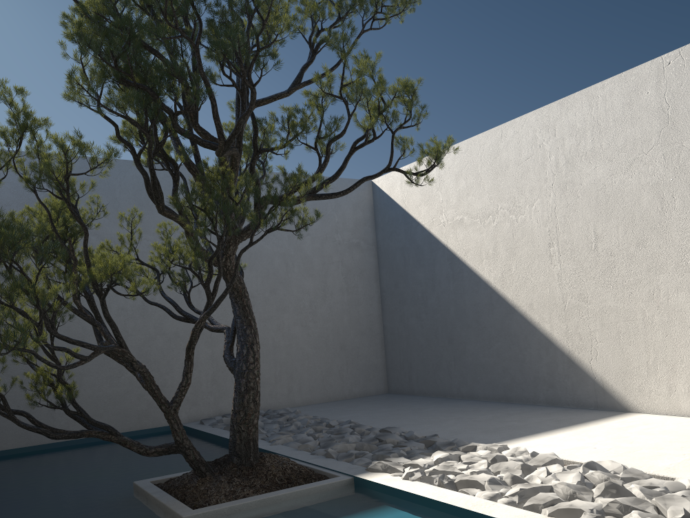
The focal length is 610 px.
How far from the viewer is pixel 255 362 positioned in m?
3.57

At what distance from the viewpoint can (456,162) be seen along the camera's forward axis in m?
6.66

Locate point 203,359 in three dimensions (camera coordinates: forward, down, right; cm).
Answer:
(646, 108, -152)

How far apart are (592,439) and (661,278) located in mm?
1533

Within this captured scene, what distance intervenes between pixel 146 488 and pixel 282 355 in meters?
3.44

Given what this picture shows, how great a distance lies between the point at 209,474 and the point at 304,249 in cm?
417

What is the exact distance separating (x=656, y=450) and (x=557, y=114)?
3164 millimetres

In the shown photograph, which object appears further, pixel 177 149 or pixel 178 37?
pixel 177 149

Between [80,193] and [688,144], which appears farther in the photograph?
[80,193]

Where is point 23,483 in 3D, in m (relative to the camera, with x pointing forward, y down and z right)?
(4.14, 1.56, -2.24)

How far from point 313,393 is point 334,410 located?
74 cm

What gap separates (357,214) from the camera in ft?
25.6

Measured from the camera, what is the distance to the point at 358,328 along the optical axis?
757cm

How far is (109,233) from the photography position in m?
6.13

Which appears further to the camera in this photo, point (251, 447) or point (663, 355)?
point (663, 355)

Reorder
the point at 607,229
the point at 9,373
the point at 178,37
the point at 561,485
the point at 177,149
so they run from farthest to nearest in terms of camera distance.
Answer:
the point at 9,373 > the point at 607,229 > the point at 177,149 > the point at 561,485 > the point at 178,37

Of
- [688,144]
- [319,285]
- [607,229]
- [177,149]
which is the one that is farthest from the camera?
[319,285]

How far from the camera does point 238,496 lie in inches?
126

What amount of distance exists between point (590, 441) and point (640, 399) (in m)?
1.20

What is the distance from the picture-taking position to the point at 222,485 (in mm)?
3269

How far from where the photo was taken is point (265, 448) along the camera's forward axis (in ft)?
14.8

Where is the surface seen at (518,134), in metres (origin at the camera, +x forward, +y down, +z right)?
(5.95, -1.19, 1.67)

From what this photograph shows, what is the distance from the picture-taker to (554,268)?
18.3 ft
